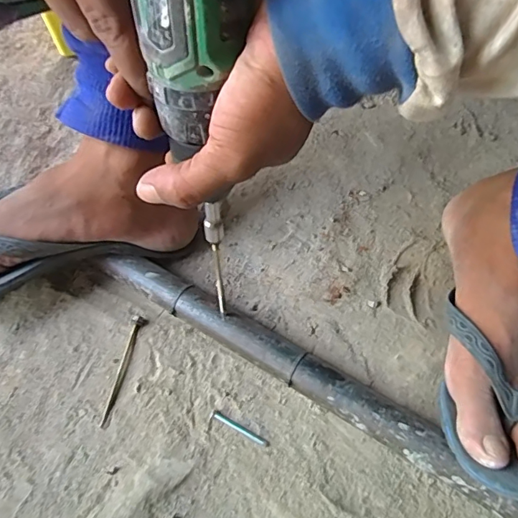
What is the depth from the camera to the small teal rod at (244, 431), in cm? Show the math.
Opposite edges: (212, 413), (269, 445)
Real size across the view ≈ 5.1 cm
Size in pixels = √((269 − 212)² + (445 − 413)²) = 65 px
Focal length ≈ 470 px
Distance from the camera = focal length × real size / size in pixels = 470 × 5.1 / 65 = 36.9 cm
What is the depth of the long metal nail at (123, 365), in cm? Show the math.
Opposite edges: (141, 316), (98, 425)
Real size across the view ≈ 10.0 cm
Size in pixels = √((141 − 98)² + (425 − 316)²) = 117 px
Distance from the camera = focal length × real size / size in pixels = 470 × 10.0 / 117 = 40.2 cm
